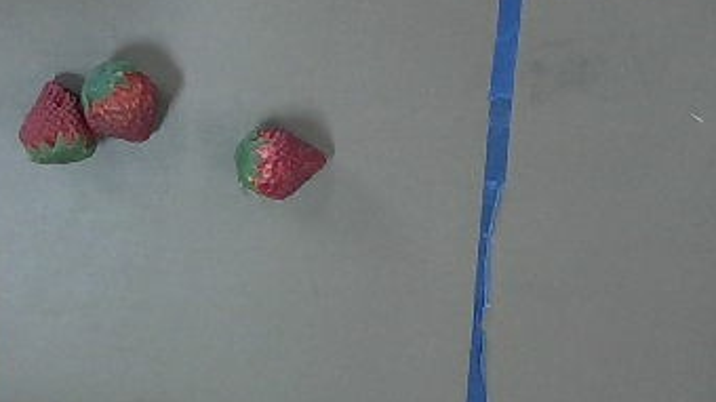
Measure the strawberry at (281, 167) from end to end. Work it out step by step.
True size ~ 3.2 cm
Opposite edges: (248, 134), (300, 186)
Apparent size = sqrt((300 - 248)**2 + (186 - 134)**2) = 74 px
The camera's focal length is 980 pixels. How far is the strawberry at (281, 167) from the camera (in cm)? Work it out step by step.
Distance = focal length * true size / apparent size = 980 * 3.2 / 74 = 42.4 cm
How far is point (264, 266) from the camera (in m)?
0.456
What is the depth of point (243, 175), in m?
0.421
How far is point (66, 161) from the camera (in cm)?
42.3
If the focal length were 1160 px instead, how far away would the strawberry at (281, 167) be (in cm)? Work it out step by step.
Distance = focal length * true size / apparent size = 1160 * 3.2 / 74 = 50.2 cm
